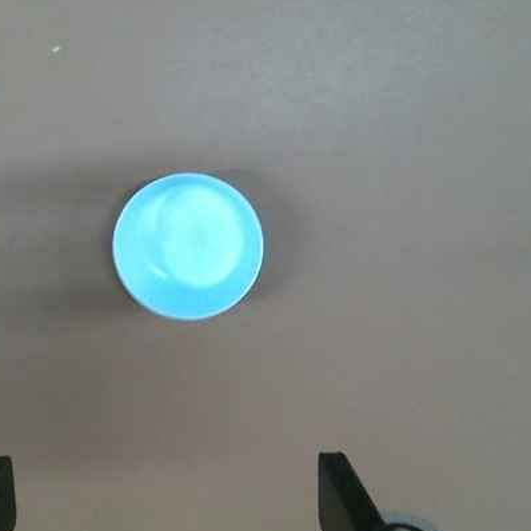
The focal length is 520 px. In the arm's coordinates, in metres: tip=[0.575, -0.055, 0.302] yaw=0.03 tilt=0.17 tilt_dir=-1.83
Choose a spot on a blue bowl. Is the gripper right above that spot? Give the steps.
Blue bowl: pixel (187, 246)
Where the gripper would land: (201, 248)
Error right in the picture ≈ -0.012 m
Error up in the picture ≈ 0.001 m
Picture right, in the arm's axes = (cos(yaw), sin(yaw)) = (cos(0.03), sin(0.03)) = (1.000, 0.030)
Picture up, in the arm's axes = (-sin(yaw), cos(yaw)) = (-0.030, 1.000)
Move = error right × picture right + error up × picture up = -0.012 × (1.000, 0.030) + 0.001 × (-0.030, 1.000) = (-0.012, 0.001) m
New position = tip + move = (0.575, -0.055) + (-0.012, 0.001) = (0.563, -0.054) m
Length of the move = √((-0.012)² + 0.001²) = 0.012 m
Lined up (within 0.02 m)? 0.012 < 0.02, so yes
